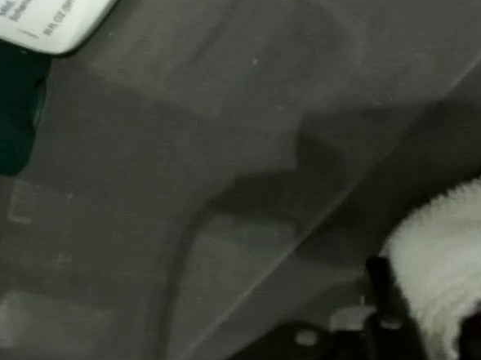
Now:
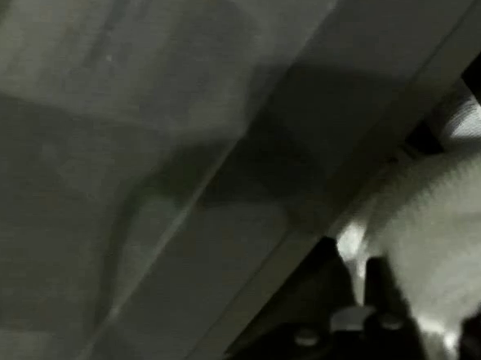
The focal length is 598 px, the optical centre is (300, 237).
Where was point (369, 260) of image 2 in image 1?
moved
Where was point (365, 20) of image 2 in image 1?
out of view
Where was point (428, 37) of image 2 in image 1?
out of view
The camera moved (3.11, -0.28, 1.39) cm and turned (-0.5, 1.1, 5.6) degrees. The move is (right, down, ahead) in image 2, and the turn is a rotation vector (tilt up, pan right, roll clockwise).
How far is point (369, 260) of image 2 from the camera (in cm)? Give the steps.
Match in image 1: it moved, so can't triangulate
Depth by eye ≈ 16.6 cm
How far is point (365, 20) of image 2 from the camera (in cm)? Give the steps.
Match in image 1: out of view, so can't triangulate
Depth by eye ≈ 12.7 cm
